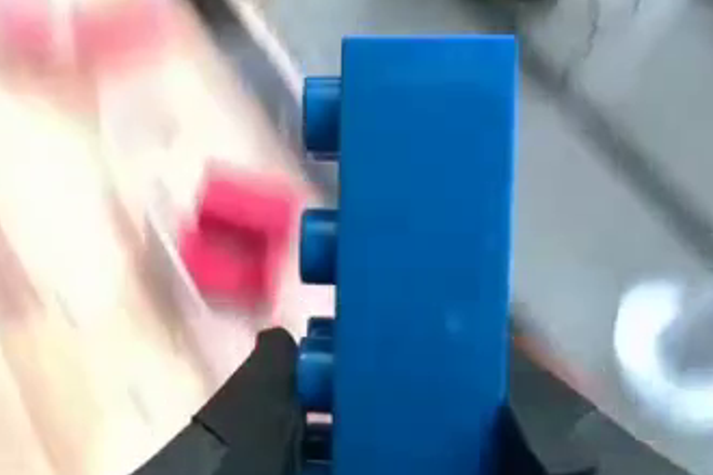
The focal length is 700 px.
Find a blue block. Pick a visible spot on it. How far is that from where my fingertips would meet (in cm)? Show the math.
Where the fingertips would meet: at (350, 368), depth ≈ 10.9 cm
Blue block: at (405, 305), depth ≈ 8.0 cm
Ahead = object depth − fingertip depth = 8.0 − 10.9 = -2.9 cm
Right of the fingertips ≈ 0.3 cm
Down from the fingertips ≈ -1.2 cm
Straight-line distance = √(ahead² + right² + down²) = √((-2.9)² + 0.3² + (-1.2)²) = 3.2 cm
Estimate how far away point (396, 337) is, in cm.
8.0
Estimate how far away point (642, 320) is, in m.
1.515
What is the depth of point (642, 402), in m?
1.437
